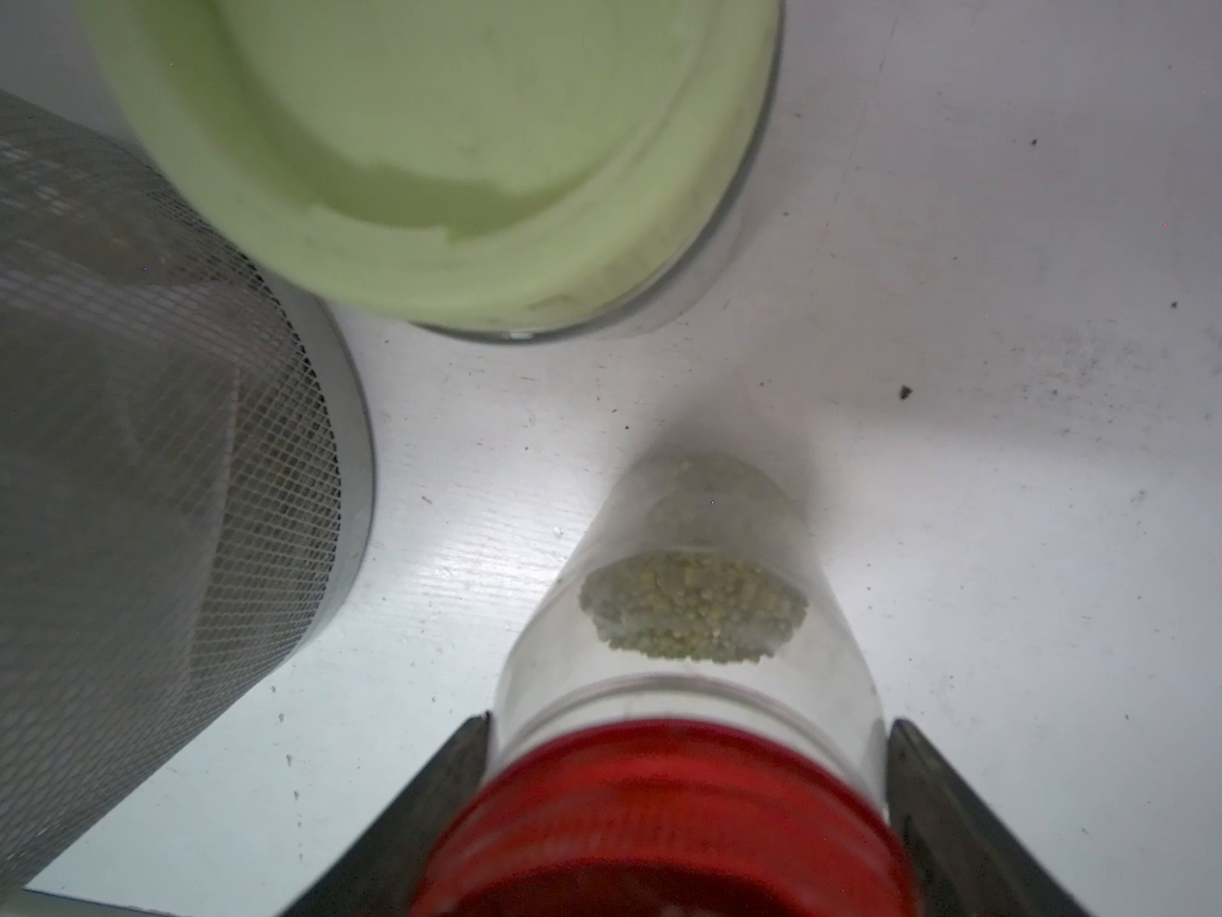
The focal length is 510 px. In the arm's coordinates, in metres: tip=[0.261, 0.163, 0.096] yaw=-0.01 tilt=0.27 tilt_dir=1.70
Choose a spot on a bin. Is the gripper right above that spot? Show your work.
Bin: pixel (108, 413)
Spot straight below the gripper: (700, 554)
Error right in the picture ≈ -0.122 m
Error up in the picture ≈ 0.055 m
Picture right, in the arm's axes = (cos(yaw), sin(yaw)) = (cos(-0.01), sin(-0.01)) = (1.000, -0.010)
Picture up, in the arm's axes = (-sin(yaw), cos(yaw)) = (0.010, 1.000)
Move = error right · picture right + error up · picture up = -0.122 · (1.000, -0.010) + 0.055 · (0.010, 1.000) = (-0.121, 0.056) m
Goal = tip + move = (0.261, 0.163) + (-0.121, 0.056) = (0.140, 0.219) m
Length of the move = √((-0.121)² + 0.056²) = 0.133 m
Lined up (within 0.02 m)? 0.133 ≥ 0.02, so no
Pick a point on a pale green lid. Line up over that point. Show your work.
Pale green lid: pixel (441, 158)
Spot straight below the gripper: (700, 554)
Error right in the picture ≈ -0.031 m
Error up in the picture ≈ 0.090 m
Picture right, in the arm's axes = (cos(yaw), sin(yaw)) = (cos(-0.01), sin(-0.01)) = (1.000, -0.010)
Picture up, in the arm's axes = (-sin(yaw), cos(yaw)) = (0.010, 1.000)
Move = error right · picture right + error up · picture up = -0.031 · (1.000, -0.010) + 0.090 · (0.010, 1.000) = (-0.030, 0.090) m
Goal = tip + move = (0.261, 0.163) + (-0.030, 0.090) = (0.231, 0.253) m
Length of the move = √((-0.030)² + 0.090²) = 0.095 m
Lined up to begin with (within 0.02 m)? 0.095 ≥ 0.02, so no
